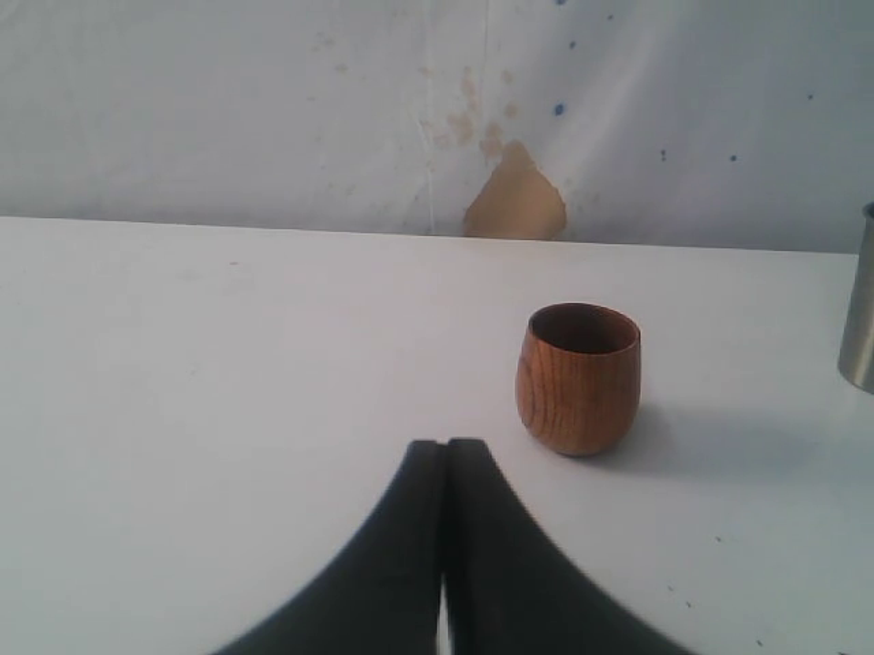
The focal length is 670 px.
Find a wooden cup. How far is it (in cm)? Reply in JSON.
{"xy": [578, 374], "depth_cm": 38.1}
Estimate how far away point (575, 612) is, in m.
0.07
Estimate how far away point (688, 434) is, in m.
0.43
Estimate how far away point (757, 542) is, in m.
0.35
